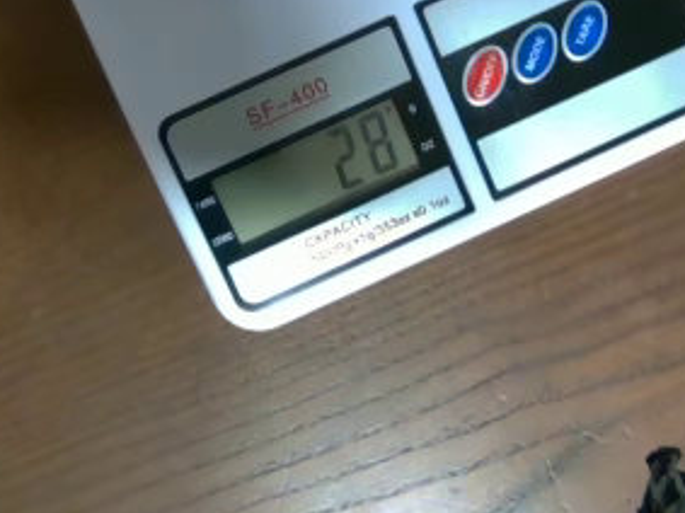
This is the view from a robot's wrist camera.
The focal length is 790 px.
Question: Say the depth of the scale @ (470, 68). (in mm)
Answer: 207mm from the camera.

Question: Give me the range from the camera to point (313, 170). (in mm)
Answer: The depth is 205mm.

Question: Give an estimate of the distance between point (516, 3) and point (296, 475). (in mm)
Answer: 142mm or so.

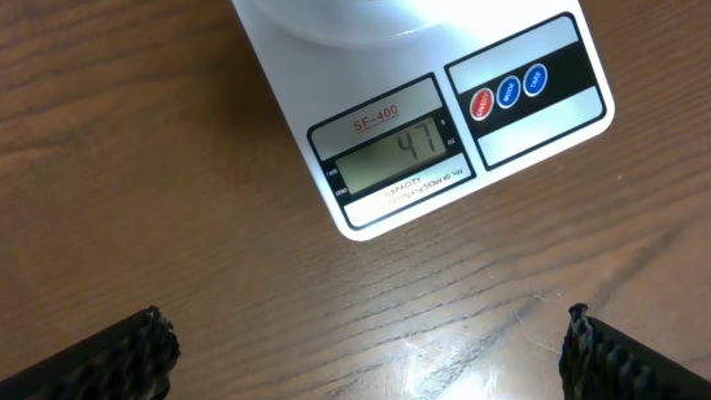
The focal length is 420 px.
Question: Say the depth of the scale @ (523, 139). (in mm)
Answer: 204mm from the camera.

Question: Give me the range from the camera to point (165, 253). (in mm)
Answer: The depth is 227mm.

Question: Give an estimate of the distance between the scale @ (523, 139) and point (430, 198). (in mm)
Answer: 54mm or so.

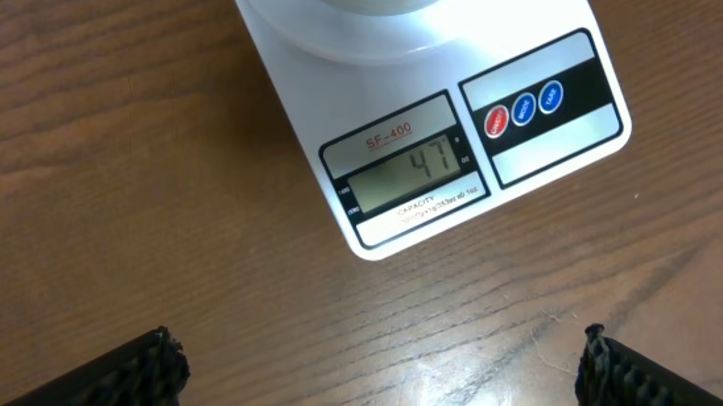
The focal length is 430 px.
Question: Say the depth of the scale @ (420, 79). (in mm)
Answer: 200mm from the camera.

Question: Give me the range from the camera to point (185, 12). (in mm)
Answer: The depth is 228mm.

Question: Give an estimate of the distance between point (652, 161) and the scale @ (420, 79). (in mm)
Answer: 131mm or so.

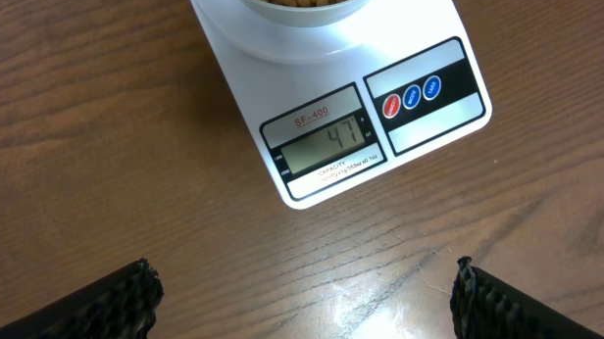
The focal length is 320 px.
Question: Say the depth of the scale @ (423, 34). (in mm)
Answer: 200mm from the camera.

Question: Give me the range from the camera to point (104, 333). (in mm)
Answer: The depth is 78mm.

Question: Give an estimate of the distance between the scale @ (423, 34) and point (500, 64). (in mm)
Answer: 68mm or so.

